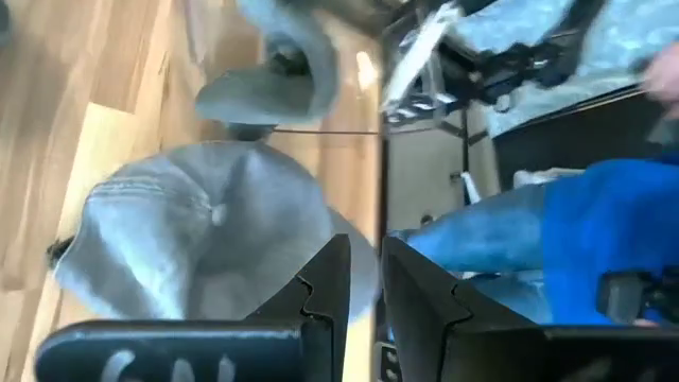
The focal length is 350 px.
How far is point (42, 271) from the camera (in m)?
0.24
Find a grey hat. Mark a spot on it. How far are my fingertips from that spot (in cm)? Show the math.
Where the fingertips would meet: at (374, 254), depth: about 11.0 cm
Grey hat: at (208, 221), depth: about 24.1 cm
Ahead = object depth - fingertip depth = 24.1 - 11.0 = 13.1 cm
Right of the fingertips: about -10.4 cm
Down from the fingertips: about 0.0 cm
Straight-line distance = sqrt(ahead^2 + right^2 + down^2) = sqrt(13.1^2 + (-10.4)^2 + 0.0^2) = 16.7 cm
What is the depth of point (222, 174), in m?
0.25
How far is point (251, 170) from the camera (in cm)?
27.6
